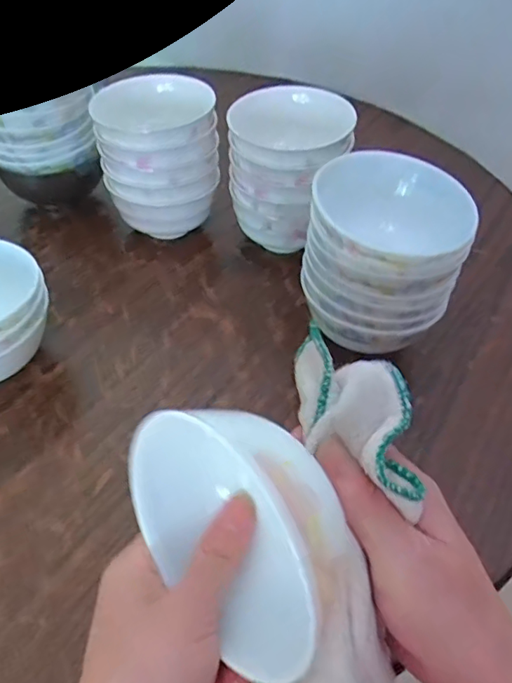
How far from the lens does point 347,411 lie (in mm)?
242

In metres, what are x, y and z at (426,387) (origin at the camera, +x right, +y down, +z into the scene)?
(0.132, 0.036, 0.417)

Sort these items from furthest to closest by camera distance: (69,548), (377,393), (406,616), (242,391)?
1. (242,391)
2. (69,548)
3. (377,393)
4. (406,616)

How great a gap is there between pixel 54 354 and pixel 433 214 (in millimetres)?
301

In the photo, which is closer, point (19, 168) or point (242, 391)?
point (242, 391)

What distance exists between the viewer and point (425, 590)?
0.701 feet

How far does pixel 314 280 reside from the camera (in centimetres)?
38.9

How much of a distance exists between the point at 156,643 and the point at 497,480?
25.3cm

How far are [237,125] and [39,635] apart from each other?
1.274ft

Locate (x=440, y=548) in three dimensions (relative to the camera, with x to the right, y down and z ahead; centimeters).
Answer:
(7.5, 8.4, 21.8)

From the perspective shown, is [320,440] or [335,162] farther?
[335,162]

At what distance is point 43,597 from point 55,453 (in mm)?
93

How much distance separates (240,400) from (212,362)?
0.043 meters

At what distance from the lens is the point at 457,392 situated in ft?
1.369

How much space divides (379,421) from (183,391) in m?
0.194

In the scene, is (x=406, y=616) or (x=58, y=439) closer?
(x=406, y=616)

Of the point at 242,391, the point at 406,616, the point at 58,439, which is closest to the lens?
the point at 406,616

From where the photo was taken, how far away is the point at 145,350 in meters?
0.429

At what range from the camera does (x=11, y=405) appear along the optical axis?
0.388 m

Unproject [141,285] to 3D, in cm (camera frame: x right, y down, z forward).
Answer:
(-10.2, -5.0, 48.0)

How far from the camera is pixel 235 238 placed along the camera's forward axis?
1.783 ft

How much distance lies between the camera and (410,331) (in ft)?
1.243

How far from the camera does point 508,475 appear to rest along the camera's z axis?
365mm
